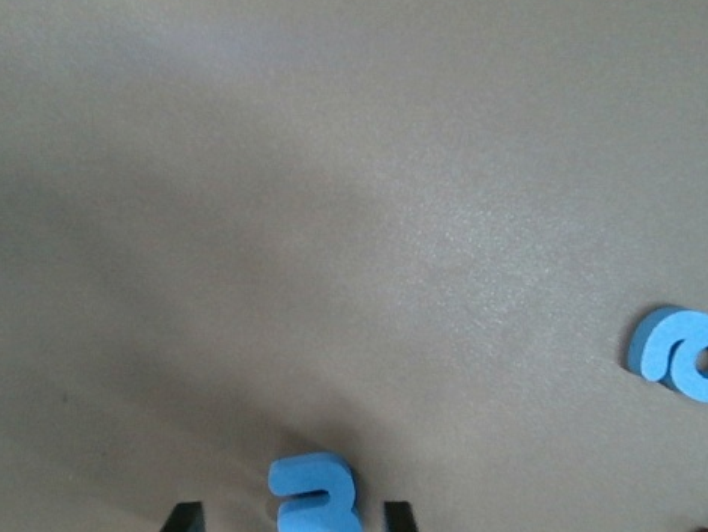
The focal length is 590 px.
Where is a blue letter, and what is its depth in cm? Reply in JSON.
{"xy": [317, 516], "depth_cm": 16.7}
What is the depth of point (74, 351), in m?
0.16
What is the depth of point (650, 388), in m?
0.17
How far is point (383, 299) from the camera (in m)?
0.16
